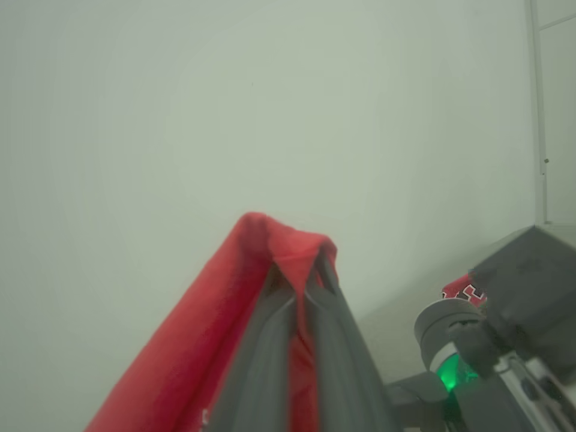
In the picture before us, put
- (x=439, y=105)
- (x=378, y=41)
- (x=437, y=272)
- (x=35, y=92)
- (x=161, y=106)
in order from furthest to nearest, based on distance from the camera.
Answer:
(x=437, y=272) > (x=439, y=105) > (x=378, y=41) > (x=161, y=106) > (x=35, y=92)

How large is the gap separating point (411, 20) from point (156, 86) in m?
0.72

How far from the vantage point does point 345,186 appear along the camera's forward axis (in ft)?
2.50

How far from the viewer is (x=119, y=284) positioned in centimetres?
51.7

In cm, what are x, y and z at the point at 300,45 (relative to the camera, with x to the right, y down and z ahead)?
(3.0, -37.7, 65.5)

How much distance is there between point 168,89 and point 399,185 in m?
0.65

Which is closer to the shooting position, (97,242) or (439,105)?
(97,242)

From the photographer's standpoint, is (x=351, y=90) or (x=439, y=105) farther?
(x=439, y=105)

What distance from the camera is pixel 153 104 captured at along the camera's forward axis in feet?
1.73

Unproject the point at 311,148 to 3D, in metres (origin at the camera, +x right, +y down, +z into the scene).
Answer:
(0.056, -0.159, 0.695)

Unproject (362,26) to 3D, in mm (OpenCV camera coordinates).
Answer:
(185, -473, 727)

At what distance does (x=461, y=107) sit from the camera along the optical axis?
2.970 ft

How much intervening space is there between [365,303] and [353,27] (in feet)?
2.39

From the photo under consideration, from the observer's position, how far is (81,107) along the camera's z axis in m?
0.47

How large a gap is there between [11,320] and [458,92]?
3.905 feet

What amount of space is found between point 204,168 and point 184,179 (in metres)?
0.04

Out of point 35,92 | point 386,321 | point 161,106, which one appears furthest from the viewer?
point 386,321

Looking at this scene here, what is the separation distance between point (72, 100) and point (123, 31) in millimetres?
142

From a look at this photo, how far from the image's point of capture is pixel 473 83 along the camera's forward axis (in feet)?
2.96

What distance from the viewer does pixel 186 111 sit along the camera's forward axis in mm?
555

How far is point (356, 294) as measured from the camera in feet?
2.65

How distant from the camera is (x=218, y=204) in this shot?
1.962ft

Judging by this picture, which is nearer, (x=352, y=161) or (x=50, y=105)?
(x=50, y=105)
